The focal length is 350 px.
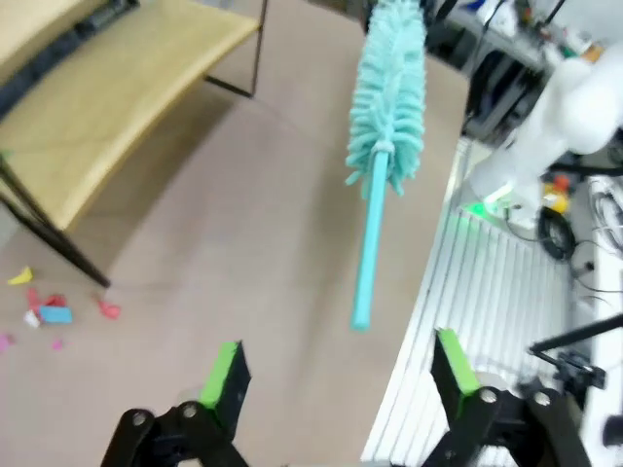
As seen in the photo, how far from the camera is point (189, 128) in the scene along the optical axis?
54.3 centimetres

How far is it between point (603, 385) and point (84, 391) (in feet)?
3.152

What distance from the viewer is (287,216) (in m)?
0.516

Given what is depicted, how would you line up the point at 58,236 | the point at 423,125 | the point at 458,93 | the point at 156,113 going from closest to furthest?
the point at 58,236, the point at 156,113, the point at 423,125, the point at 458,93

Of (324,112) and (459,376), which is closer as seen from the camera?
(459,376)

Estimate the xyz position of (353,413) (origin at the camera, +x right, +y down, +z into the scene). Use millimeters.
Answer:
(51, 225, 419)

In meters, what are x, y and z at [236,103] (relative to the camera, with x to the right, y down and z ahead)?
(-0.138, -0.240, 0.584)

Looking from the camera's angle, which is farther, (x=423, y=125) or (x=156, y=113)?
(x=423, y=125)

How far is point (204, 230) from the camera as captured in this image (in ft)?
1.569

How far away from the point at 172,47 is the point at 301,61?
33.5 centimetres

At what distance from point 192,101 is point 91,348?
43.4 cm

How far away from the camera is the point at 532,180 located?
2.291ft

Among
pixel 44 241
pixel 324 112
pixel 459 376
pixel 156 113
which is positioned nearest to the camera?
pixel 459 376

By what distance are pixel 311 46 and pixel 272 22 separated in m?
0.119

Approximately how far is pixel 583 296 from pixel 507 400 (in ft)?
2.948

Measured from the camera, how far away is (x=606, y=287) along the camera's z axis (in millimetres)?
664

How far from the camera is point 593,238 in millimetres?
769

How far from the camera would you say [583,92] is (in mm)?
450

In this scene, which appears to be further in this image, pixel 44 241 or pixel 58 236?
pixel 44 241

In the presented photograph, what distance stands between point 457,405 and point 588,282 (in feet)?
2.942

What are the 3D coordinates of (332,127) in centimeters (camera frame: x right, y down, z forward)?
(3.2, -19.7, 60.6)

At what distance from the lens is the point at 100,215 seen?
0.450 metres

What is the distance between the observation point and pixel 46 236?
0.414m
